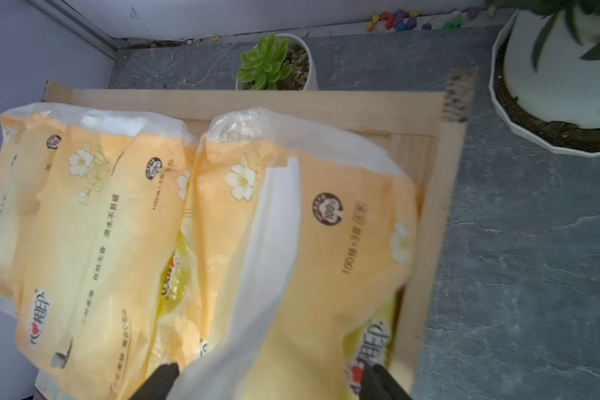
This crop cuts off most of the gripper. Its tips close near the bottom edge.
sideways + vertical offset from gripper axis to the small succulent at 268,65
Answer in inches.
left: 0.1 inches, then up: 3.5 inches
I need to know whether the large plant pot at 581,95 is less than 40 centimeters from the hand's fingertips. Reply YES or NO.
YES
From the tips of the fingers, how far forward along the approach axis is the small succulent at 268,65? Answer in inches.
10.3 inches
